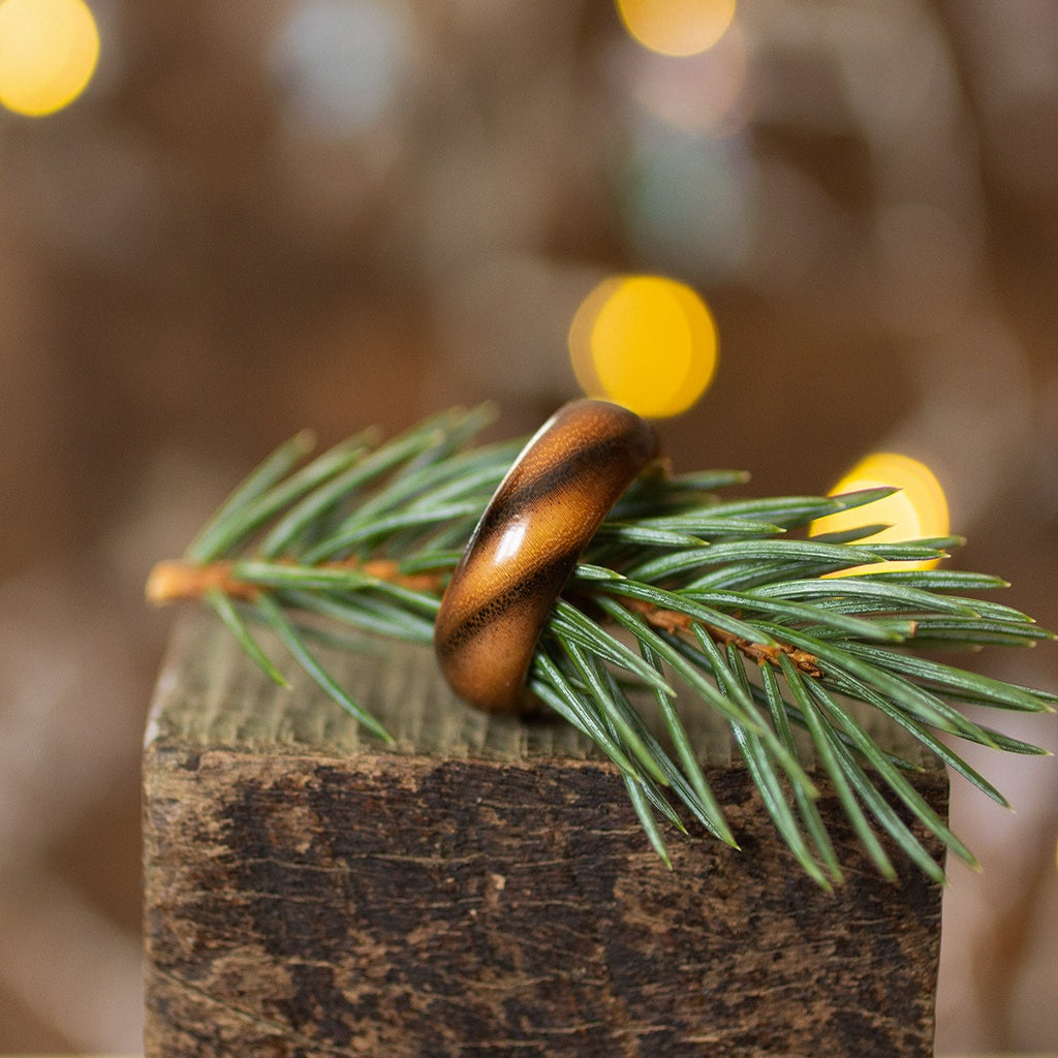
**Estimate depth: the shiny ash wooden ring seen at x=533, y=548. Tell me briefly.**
10.1 cm or so.

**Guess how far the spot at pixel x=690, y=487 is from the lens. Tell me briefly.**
11.4 cm, roughly.

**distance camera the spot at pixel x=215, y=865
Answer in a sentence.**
It's roughly 10.5 cm from the lens.

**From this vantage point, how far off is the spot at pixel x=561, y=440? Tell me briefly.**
10.2 cm or so.

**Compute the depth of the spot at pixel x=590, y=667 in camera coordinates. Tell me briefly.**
Roughly 10.3 cm from the viewpoint.

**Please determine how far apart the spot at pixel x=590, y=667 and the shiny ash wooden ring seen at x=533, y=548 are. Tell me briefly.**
About 0.9 cm, straight-line.

